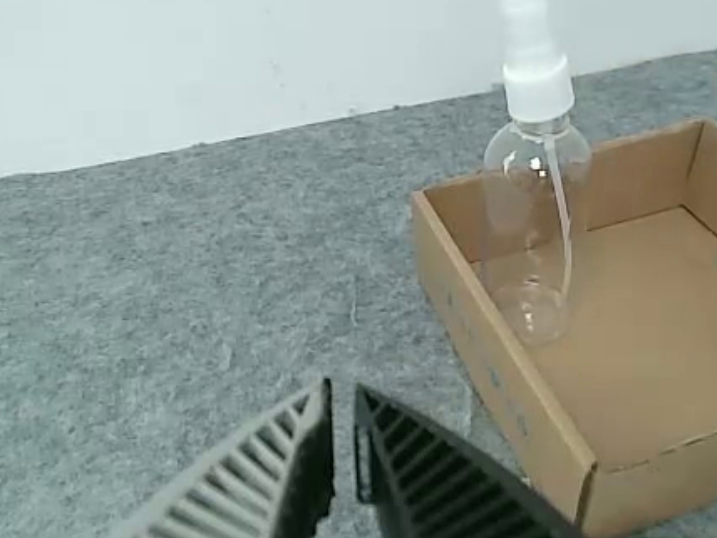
- Tell which is farther away: the surface at (x=592, y=20) or the surface at (x=588, y=290).
- The surface at (x=592, y=20).
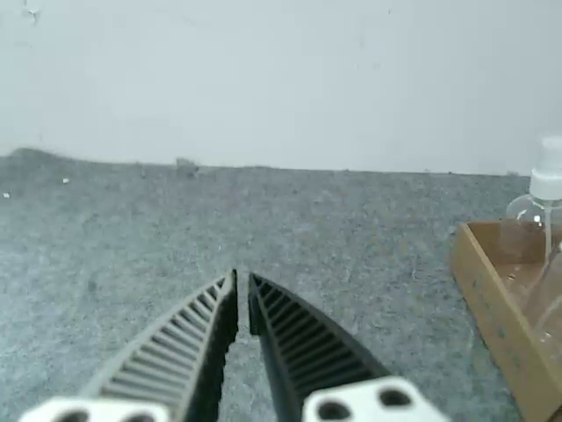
- Tell which is farther away: the surface at (x=141, y=122) or the capped bottle at (x=543, y=198).
- The surface at (x=141, y=122).
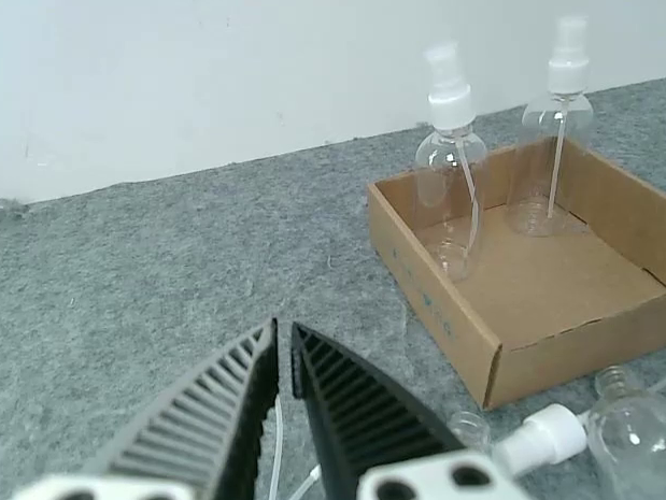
- Tell which is farther away: the box at (x=449, y=323) or the surface at (x=5, y=358).
- The surface at (x=5, y=358).
